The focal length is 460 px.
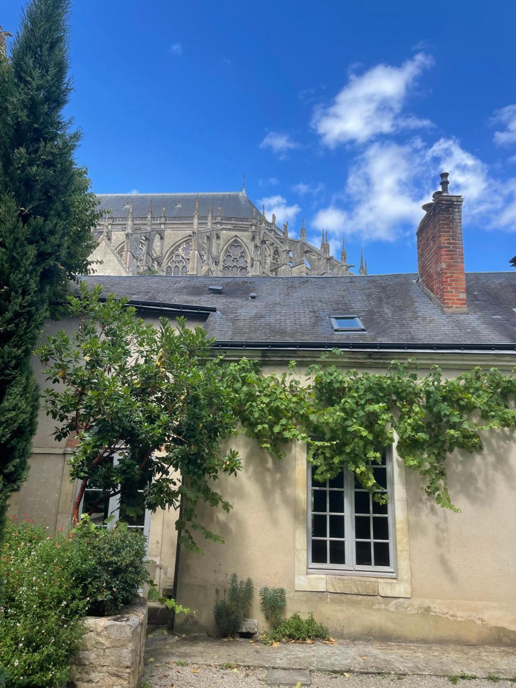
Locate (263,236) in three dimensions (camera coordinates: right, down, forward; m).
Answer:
(0.42, -8.42, 36.25)

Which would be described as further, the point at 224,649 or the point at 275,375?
the point at 275,375

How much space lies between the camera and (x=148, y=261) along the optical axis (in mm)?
35438

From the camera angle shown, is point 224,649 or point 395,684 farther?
point 224,649

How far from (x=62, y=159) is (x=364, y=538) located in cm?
539

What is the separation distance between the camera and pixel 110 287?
9.25 metres

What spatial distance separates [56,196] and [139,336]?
1619 mm

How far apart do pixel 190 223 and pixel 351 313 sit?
31.6 metres

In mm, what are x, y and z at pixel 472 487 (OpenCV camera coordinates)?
(2560, 1714, 5539)

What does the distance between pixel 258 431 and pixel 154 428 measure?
152 centimetres

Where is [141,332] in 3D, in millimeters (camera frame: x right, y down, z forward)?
(-1253, -120, 4980)

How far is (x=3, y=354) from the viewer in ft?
12.7

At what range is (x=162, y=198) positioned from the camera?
136ft

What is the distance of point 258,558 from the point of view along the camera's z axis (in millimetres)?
5500

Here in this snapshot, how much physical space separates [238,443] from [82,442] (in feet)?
6.41

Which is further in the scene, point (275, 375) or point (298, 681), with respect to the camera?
point (275, 375)

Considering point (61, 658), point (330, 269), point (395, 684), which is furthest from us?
point (330, 269)

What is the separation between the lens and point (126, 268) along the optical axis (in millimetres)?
21891

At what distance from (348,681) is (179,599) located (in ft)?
7.08

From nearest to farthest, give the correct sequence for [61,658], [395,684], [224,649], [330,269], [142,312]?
[61,658]
[395,684]
[224,649]
[142,312]
[330,269]

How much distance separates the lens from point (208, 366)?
5.08 meters

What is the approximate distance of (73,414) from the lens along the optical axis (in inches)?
240

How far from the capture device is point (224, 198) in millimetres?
41125
